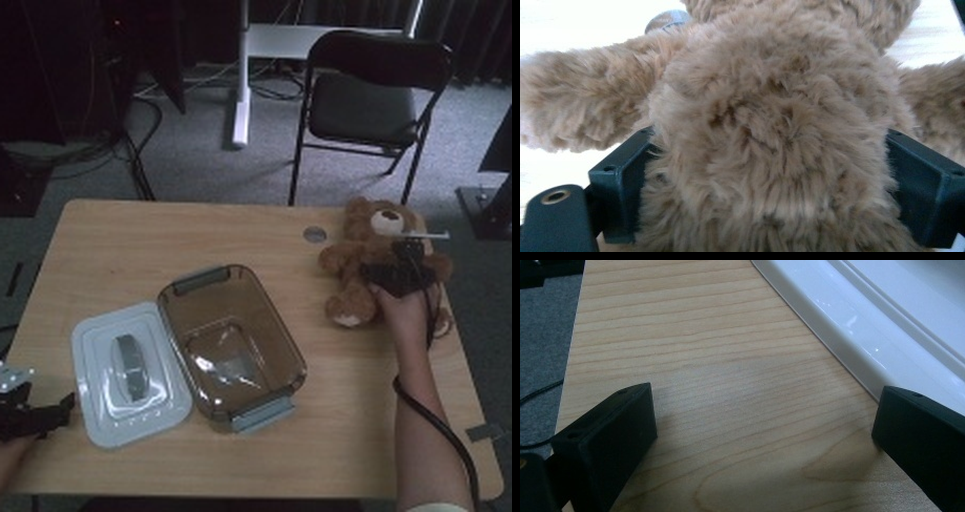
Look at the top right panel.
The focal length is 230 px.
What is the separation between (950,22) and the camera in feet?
0.604

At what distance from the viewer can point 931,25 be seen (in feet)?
0.606

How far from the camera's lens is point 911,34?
186mm

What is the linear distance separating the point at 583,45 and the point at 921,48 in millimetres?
316

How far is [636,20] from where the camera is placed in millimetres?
239

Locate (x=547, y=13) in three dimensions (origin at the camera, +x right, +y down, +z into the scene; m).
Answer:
(-0.230, -0.135, 0.269)

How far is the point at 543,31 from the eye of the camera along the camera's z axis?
0.839 feet

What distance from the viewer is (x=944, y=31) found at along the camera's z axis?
0.182 meters

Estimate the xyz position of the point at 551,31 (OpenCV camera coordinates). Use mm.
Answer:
(-214, -106, 254)

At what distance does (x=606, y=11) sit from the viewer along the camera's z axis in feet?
0.830

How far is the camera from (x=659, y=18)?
234 mm

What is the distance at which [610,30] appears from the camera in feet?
0.786

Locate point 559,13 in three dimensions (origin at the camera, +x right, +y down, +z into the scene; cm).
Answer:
(-21.3, -13.3, 26.5)
